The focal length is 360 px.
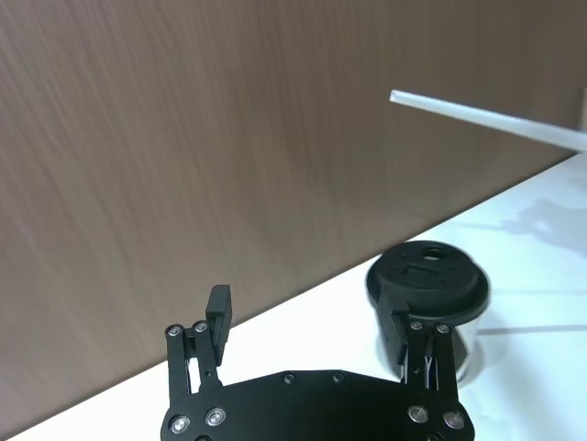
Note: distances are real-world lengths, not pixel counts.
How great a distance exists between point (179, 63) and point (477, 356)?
363mm

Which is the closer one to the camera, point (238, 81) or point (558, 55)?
point (238, 81)

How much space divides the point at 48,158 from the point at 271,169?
0.647 ft

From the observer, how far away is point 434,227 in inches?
21.04

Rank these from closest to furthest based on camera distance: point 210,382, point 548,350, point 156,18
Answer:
point 210,382 → point 156,18 → point 548,350

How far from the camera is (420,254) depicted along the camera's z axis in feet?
0.933

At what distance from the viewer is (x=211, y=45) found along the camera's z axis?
31.4 centimetres

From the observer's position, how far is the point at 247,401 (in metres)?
0.126

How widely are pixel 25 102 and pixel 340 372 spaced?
29.1 centimetres

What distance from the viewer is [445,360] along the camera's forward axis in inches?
5.67

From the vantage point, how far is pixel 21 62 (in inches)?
10.12

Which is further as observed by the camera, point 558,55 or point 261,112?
point 558,55

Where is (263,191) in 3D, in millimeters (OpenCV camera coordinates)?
(-31, -33, 383)

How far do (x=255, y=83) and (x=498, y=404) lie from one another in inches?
13.41

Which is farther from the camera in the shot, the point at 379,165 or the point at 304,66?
the point at 379,165

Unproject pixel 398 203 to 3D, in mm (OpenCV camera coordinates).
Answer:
(142, -25, 486)

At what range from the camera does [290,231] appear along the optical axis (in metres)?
0.415

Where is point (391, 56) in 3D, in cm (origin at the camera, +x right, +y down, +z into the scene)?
(11.2, -18.8, 40.7)

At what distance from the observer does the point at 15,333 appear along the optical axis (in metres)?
0.309

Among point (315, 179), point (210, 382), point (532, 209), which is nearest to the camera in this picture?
point (210, 382)

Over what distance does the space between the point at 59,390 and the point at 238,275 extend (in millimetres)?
203

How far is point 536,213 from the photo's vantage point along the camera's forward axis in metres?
0.512
